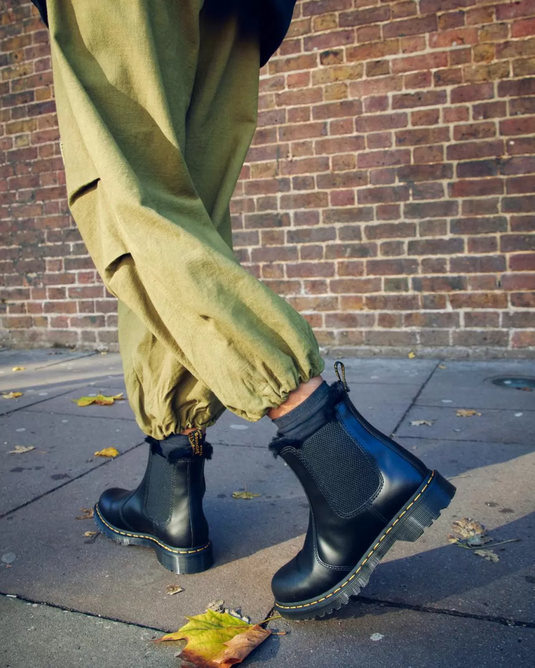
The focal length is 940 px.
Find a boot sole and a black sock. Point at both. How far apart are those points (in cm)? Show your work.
Boot sole: pixel (379, 548), depth ≈ 121.8 cm
Black sock: pixel (305, 416), depth ≈ 120.9 cm
Difference across the image ≈ 19.8 cm
Depth difference = 121.8 - 120.9 = 0.9 cm
Distance = sqrt(difference across the image^2 + depth difference^2) = sqrt(19.8^2 + 0.9^2) = 19.8 cm
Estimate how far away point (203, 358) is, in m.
1.192
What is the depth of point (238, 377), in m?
1.184
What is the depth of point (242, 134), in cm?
143.2
